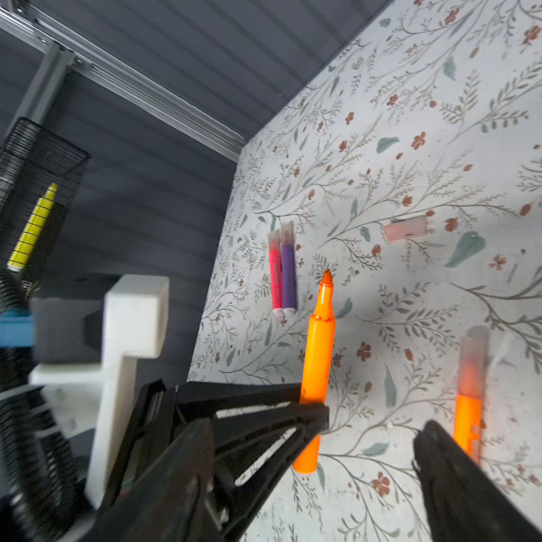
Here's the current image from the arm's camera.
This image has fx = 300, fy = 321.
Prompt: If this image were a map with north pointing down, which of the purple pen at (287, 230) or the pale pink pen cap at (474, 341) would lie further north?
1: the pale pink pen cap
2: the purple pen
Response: 1

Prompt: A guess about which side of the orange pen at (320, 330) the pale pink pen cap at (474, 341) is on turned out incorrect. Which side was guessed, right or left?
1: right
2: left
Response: 2

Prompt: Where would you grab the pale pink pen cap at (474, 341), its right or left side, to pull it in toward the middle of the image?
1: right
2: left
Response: 2

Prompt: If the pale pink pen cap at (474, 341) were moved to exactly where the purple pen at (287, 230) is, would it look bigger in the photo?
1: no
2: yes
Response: 1

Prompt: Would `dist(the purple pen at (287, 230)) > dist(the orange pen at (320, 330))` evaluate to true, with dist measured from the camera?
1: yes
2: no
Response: 1

